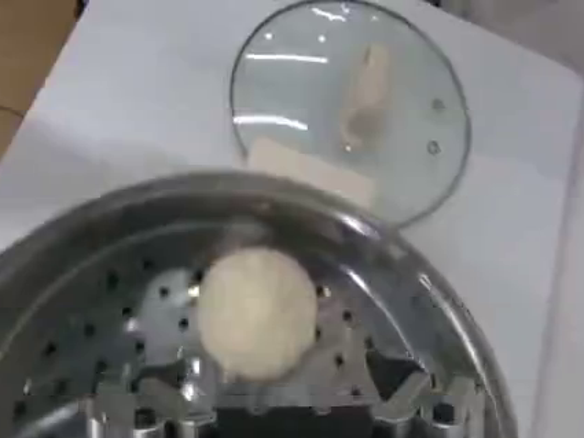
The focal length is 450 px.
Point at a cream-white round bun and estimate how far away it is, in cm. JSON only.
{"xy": [256, 305], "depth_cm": 24.2}
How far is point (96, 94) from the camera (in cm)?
48.0
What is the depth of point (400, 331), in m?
0.277
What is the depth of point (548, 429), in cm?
44.7
